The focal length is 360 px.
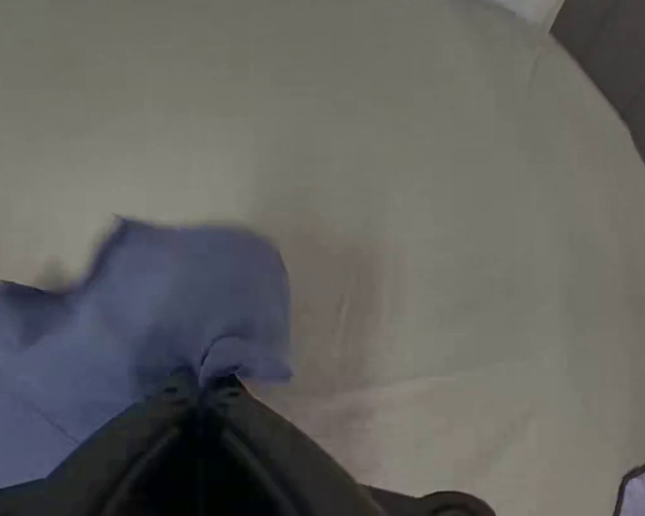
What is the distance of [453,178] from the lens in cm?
33.9

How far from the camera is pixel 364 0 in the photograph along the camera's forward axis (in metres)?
0.474

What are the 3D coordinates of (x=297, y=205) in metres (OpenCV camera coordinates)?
(-0.019, -0.041, 0.284)

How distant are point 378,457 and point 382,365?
0.064m

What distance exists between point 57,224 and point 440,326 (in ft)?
0.996

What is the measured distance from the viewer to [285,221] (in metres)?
0.275

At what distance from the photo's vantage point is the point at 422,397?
0.822ft

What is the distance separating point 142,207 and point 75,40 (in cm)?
27.0

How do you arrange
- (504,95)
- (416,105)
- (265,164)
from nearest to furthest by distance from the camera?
(265,164) < (416,105) < (504,95)

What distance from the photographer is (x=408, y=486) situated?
0.225 m

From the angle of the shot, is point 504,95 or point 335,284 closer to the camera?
point 335,284

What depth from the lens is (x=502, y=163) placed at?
369 mm

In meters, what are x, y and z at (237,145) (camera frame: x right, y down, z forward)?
(-0.070, -0.096, 0.293)

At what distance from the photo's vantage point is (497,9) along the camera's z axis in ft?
2.017

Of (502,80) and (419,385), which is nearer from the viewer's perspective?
(419,385)

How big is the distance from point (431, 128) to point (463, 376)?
0.785 ft

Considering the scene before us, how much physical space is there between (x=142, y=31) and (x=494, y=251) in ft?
1.462

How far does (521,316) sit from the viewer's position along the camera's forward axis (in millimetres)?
297

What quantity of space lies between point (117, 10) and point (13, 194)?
30.6 centimetres

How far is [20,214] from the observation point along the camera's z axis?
21.3 centimetres

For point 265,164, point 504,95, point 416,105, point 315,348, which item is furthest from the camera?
point 504,95

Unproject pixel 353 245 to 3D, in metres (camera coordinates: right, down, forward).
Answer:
(0.024, -0.009, 0.282)

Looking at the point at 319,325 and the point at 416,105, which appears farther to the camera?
the point at 416,105
